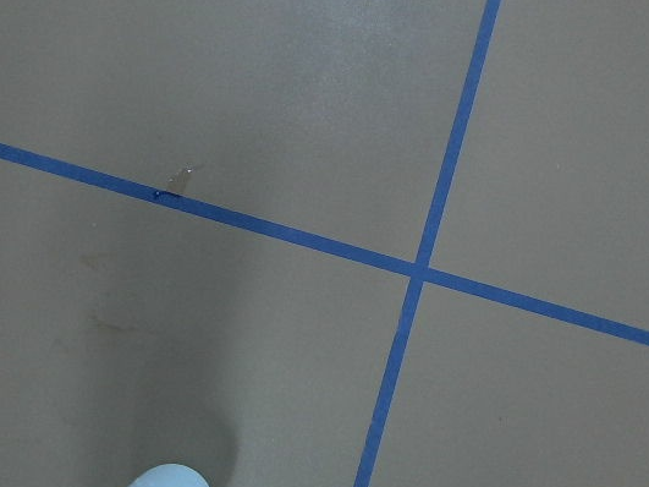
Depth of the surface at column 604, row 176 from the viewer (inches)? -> The surface at column 604, row 176 sits about 16.7 in away.
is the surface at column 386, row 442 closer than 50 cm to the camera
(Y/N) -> Y
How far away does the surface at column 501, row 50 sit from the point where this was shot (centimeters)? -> Close to 41.9 cm.
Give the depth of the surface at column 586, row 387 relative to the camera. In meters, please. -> Maybe 0.416 m.
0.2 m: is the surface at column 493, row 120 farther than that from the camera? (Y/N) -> Y
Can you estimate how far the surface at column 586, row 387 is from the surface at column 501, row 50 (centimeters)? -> Best guess: 25.5 cm.
